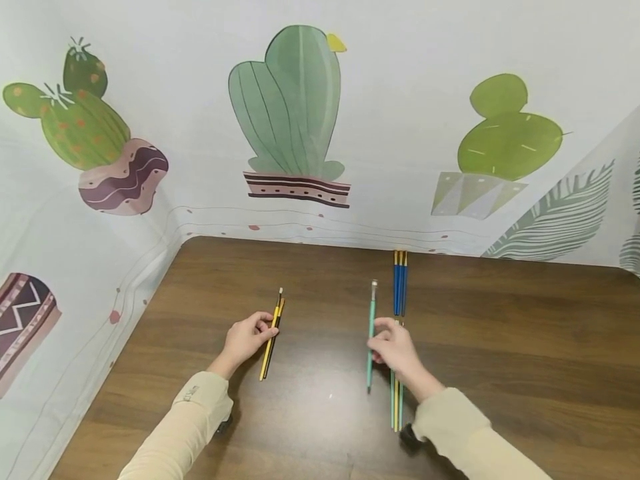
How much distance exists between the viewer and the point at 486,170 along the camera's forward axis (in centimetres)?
45.9

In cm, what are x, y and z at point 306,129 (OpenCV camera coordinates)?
(-1.9, -17.5, 44.9)

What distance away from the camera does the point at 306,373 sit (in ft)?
1.798

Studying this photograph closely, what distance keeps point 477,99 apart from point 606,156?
0.212m

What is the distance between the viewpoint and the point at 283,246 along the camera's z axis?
0.753m

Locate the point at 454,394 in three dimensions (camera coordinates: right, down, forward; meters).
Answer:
(0.172, 0.221, 0.401)

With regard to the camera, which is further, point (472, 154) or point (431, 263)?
point (431, 263)

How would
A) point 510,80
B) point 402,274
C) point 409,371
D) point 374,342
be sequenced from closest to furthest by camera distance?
point 510,80 < point 409,371 < point 374,342 < point 402,274

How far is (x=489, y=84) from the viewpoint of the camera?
35.1 centimetres

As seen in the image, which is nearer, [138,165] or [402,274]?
[138,165]

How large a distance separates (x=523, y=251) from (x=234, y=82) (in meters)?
0.637

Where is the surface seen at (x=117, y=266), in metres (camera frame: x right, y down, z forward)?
(-0.377, 0.055, 0.586)

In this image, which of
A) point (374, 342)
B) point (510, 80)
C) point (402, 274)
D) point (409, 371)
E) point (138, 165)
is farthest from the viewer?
point (402, 274)

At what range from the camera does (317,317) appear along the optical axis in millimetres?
613

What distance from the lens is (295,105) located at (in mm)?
418

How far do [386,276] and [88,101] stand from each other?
1.927ft

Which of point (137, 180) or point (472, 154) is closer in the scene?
point (472, 154)

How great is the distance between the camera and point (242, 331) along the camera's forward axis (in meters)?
0.552

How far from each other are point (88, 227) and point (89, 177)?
10.0cm

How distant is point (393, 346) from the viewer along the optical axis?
1.521 feet

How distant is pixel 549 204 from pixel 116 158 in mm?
691

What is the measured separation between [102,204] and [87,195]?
26mm

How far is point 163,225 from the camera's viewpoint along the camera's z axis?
660 millimetres
